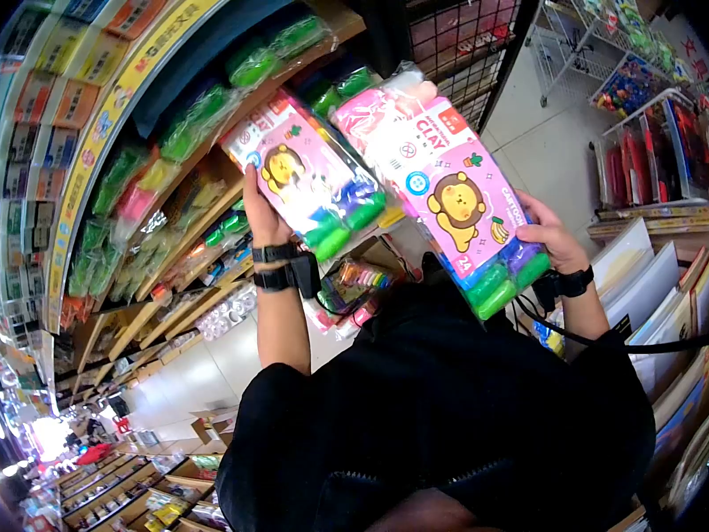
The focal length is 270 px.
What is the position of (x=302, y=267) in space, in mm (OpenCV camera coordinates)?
(-74, 2, 382)

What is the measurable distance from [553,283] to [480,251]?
0.511 feet

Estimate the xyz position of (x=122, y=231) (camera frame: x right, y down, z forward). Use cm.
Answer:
(-38.2, -5.6, 32.7)

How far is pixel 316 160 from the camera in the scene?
13.23 inches

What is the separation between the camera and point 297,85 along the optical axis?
401mm

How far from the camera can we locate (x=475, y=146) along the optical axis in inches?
10.75

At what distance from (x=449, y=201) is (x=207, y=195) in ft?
1.438

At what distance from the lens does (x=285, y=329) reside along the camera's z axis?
0.393m

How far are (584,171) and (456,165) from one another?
168.6 centimetres

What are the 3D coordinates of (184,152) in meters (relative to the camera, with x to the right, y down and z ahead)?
(-0.220, -0.147, 0.282)

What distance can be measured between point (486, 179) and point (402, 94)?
13.9 centimetres

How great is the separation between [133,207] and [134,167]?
0.085m

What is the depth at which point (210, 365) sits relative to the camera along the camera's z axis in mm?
2132

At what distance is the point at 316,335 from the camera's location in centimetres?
91.3

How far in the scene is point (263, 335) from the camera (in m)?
0.392

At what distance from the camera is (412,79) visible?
272 millimetres

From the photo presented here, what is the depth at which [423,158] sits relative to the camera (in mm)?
276

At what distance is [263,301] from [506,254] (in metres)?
0.341
